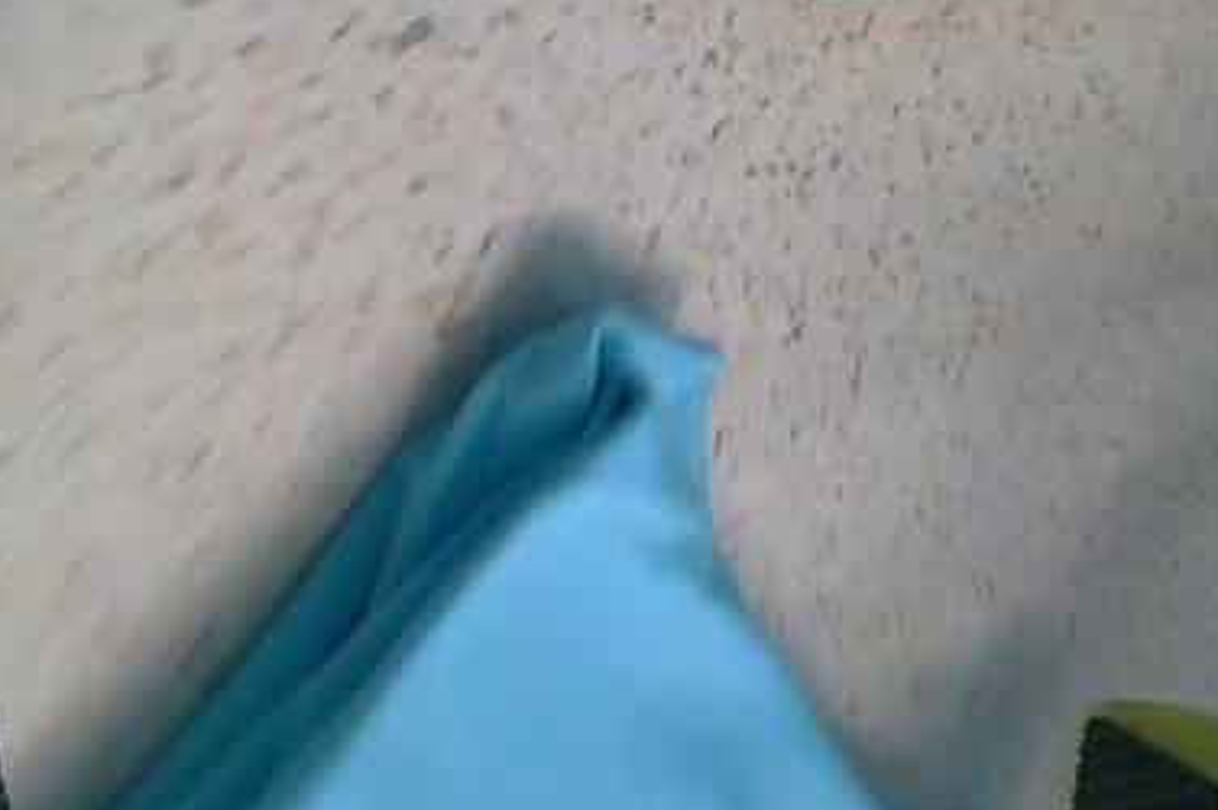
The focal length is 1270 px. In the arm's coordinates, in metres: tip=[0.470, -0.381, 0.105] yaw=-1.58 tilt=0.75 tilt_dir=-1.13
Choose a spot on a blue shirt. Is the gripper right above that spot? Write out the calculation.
Blue shirt: at (571, 788)
Spot straight below the gripper: (85, 480)
Gap right in the image: about 0.069 m
Gap up in the image: about -0.061 m
Image right, in the arm's axes = (cos(yaw), sin(yaw)) = (cos(-1.58), sin(-1.58)) = (-0.009, -1.000)
Image up, in the arm's axes = (-sin(yaw), cos(yaw)) = (1.000, -0.009)
Move = gap right * image right + gap up * image up = 0.069 * (-0.009, -1.000) + (-0.061) * (1.000, -0.009) = (-0.062, -0.068) m
Target = tip + move = (0.470, -0.381) + (-0.062, -0.068) = (0.408, -0.449) m
Length of the move = sqrt((-0.062)^2 + (-0.068)^2) = 0.092 m
Lined up (within 0.02 m)? 0.092 >= 0.02, so no
